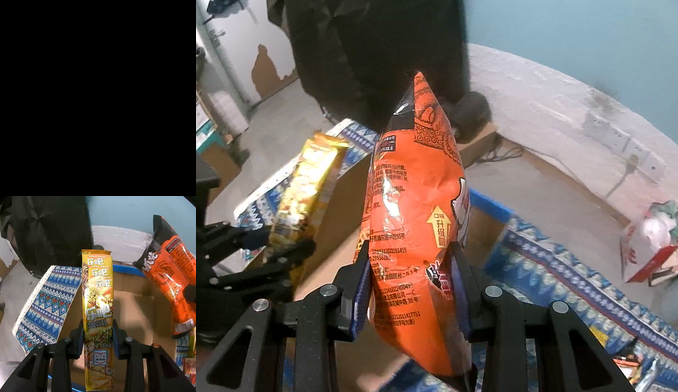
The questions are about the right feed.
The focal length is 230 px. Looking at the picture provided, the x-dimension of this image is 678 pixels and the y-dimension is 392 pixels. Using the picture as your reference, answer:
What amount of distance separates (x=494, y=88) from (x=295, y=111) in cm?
145.0

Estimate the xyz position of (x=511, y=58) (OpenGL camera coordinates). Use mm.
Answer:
(276, 475, -668)

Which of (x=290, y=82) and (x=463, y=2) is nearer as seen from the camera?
(x=463, y=2)

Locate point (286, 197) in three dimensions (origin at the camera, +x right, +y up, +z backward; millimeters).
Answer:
(-138, -2, -179)

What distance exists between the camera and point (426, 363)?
8.8 cm

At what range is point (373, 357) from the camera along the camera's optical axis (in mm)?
246

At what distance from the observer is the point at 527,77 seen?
0.68m

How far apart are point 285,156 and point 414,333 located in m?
1.38

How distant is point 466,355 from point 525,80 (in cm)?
83.0

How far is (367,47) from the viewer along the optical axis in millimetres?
509

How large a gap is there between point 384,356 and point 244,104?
8.234 ft

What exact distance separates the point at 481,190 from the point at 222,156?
148.0 cm

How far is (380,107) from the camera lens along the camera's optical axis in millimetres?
681

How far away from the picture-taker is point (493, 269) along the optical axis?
1.023ft

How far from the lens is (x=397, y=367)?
23.7 centimetres

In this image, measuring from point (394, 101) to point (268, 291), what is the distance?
2.272 ft

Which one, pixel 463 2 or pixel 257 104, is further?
pixel 257 104

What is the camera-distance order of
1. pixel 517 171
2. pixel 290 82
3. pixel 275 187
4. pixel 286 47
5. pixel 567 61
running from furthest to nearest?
pixel 290 82 → pixel 286 47 → pixel 517 171 → pixel 567 61 → pixel 275 187

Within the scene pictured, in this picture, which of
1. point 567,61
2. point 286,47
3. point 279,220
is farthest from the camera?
point 286,47

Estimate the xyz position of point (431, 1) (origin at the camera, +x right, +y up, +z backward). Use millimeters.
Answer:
(4, 600, -522)

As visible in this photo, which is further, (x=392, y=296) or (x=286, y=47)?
(x=286, y=47)

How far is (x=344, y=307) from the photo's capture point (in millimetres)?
68

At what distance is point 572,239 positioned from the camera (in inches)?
27.88
